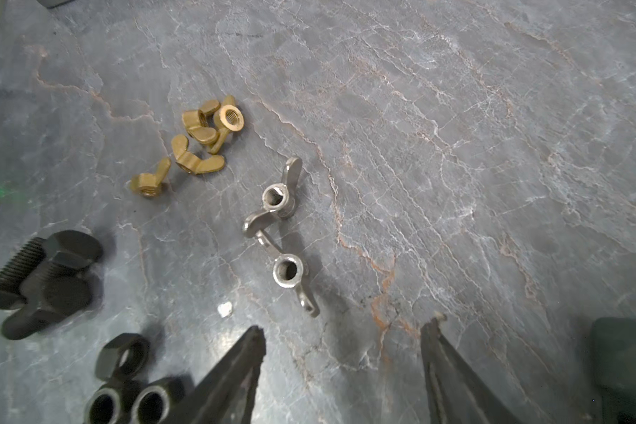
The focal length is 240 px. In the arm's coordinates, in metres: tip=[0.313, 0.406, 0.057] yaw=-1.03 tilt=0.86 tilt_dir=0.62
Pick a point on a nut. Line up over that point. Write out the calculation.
Nut: at (124, 355)
Going straight down, the gripper lands at: (343, 333)
Gap right in the image ≈ -0.119 m
Gap up in the image ≈ -0.011 m
Image right, in the arm's axes = (cos(yaw), sin(yaw)) = (cos(-1.03), sin(-1.03)) = (0.515, -0.857)
Image up, in the arm's axes = (-sin(yaw), cos(yaw)) = (0.857, 0.515)
Move = gap right × image right + gap up × image up = -0.119 × (0.515, -0.857) + (-0.011) × (0.857, 0.515) = (-0.071, 0.096) m
Goal = tip + move = (0.313, 0.406) + (-0.071, 0.096) = (0.242, 0.502) m
Distance to move = √((-0.071)² + 0.096²) = 0.119 m
Lined up already (within 0.02 m)? 0.119 ≥ 0.02, so no
